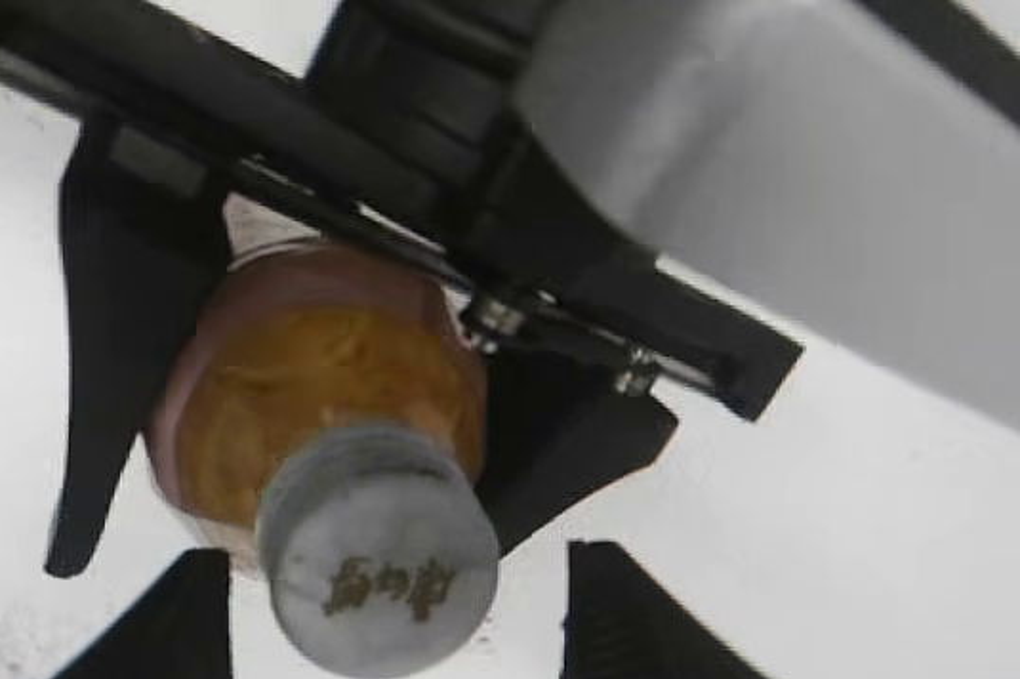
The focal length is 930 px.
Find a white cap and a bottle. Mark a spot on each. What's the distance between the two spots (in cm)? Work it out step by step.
White cap: pixel (378, 544), depth ≈ 11.2 cm
Bottle: pixel (330, 506), depth ≈ 11.0 cm
Difference across the image ≈ 0.7 cm
Depth difference = 11.2 - 11.0 = 0.2 cm
Distance = √(difference across the image² + depth difference²) = √(0.7² + 0.2²) = 0.7 cm
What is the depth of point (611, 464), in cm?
16.7
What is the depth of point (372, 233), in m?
0.152
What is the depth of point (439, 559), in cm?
11.5
